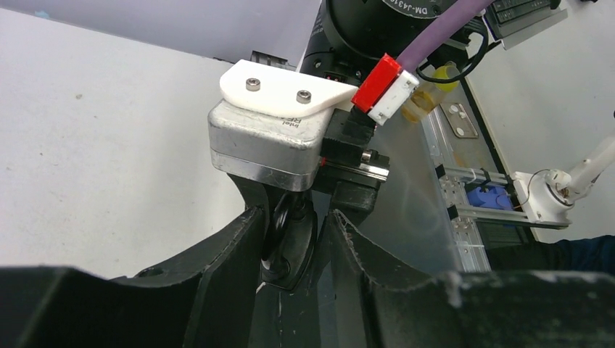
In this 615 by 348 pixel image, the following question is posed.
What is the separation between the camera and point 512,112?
2331mm

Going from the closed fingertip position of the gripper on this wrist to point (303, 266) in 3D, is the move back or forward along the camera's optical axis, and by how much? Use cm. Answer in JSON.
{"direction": "forward", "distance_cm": 4.7}

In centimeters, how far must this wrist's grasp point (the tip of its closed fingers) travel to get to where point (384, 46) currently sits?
9.6

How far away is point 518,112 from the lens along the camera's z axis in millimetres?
2282

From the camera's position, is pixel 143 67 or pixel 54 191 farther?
pixel 143 67

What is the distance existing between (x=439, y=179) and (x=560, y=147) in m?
1.734

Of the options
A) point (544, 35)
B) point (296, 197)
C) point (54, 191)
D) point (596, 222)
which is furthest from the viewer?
point (544, 35)

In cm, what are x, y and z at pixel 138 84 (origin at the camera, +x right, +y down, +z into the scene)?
(-34.2, -19.1, 63.5)

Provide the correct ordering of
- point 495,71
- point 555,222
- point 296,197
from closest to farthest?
1. point 296,197
2. point 555,222
3. point 495,71

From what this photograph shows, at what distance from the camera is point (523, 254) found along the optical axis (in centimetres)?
87.4

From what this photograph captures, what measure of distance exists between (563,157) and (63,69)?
2505 mm

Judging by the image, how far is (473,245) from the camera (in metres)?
0.769

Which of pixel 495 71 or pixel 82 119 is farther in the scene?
pixel 495 71

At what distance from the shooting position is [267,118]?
10.8 cm

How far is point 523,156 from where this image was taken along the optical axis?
221.0 centimetres

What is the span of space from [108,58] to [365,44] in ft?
2.192

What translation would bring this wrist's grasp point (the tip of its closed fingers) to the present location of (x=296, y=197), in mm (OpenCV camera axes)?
(0, -6, 32)

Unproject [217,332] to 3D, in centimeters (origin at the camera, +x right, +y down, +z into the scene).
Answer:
(-2.2, 3.8, 7.7)

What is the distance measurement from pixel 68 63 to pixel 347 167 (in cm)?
68.3

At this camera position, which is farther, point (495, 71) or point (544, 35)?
point (495, 71)

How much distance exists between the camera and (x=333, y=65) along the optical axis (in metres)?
0.192

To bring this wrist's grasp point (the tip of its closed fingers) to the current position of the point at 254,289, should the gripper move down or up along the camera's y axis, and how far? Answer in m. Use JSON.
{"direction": "down", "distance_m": 0.027}

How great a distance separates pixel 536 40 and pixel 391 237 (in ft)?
7.756

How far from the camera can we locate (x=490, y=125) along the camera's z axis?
8.197 feet

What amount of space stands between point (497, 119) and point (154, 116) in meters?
2.588

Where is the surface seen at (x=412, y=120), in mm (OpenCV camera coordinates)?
(312, -167, 917)

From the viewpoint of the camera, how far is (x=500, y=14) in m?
0.543
